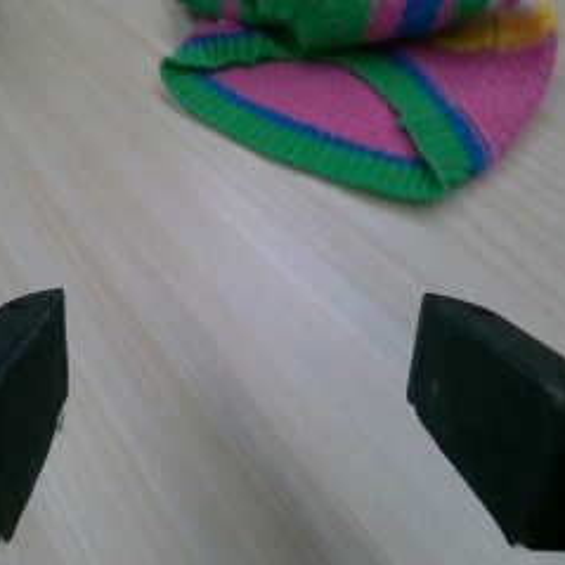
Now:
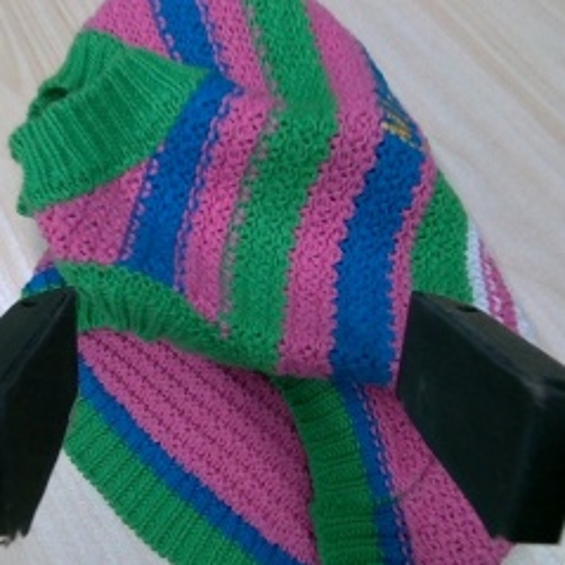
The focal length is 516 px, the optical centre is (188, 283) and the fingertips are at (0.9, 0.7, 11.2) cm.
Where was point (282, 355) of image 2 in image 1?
[370, 15]
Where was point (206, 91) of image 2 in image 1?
out of view
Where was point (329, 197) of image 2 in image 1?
out of view
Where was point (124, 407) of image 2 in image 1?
[256, 102]
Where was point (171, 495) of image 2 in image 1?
[300, 138]
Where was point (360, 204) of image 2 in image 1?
out of view
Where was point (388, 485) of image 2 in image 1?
[449, 102]
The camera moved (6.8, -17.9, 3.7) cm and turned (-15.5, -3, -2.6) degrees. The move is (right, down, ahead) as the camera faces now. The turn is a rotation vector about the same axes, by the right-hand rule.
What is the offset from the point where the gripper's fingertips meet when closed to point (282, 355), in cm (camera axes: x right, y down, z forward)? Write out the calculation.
Match in image 1: (370, 15)
Lens distortion: small
With the camera's turn undone = (370, 15) rotated by (15.5, 3, 2.6) degrees = (463, -195)
Parallax in y = -195 - 355 = -550 px
Pixels from centre = -195 - 283 = -478 px
Depth = (focal length * move down - pixels from centre * move ahead) / parallax = (516 * (-17.9) - (-478) * 3.7) / (-550) = (-9236.4 - (-1768.6)) / (-550) = -7467.8 / (-550) = 13.6 cm
Right of the camera = (x - centre x) * depth / focal length = (282 - 188) * 13.6 / 516 = 2.5 cm
Down from the camera = (y - centre y) * depth / focal length = (355 - 283) * 13.6 / 516 = 1.9 cm
Offset = (right, down, depth) - fingertips = (2.5, 1.9, 13.6) - (0.9, 0.7, 11.2) = (1.6, 1.2, 2.4) cm
Between the fingers? no
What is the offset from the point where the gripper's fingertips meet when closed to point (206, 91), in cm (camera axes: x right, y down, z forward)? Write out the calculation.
Match in image 1: out of view, so can't triangulate
Depth by eye ≈ 13.8 cm
Right of the camera = (x - centre x) * depth / focal length = (206 - 188) * 13.8 / 516 = 0.5 cm
Down from the camera = (y - centre y) * depth / focal length = (91 - 283) * 13.8 / 516 = -5.1 cm
Offset = (right, down, depth) - fingertips = (0.5, -5.1, 13.8) - (0.9, 0.7, 11.2) = (-0.4, -5.8, 2.6) cm
Between the fingers? no
